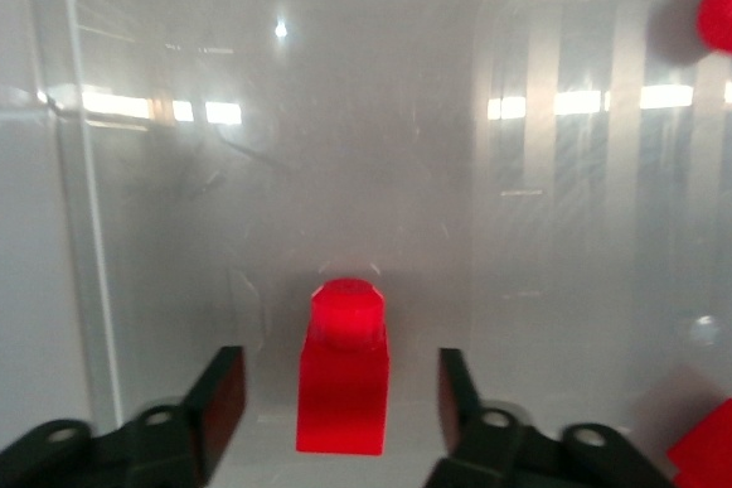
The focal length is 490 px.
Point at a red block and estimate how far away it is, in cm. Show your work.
Location: (343, 381)
Endpoints: (339, 455), (349, 277)
Size in pixels = √((349 - 339)² + (455 - 277)²) = 178 px
Real size ≈ 6.0 cm
Distance = focal length × real size / size in pixels = 490 × 6.0 / 178 = 16.5 cm
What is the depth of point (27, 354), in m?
0.195
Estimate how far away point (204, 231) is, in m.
0.186
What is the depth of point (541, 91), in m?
0.179
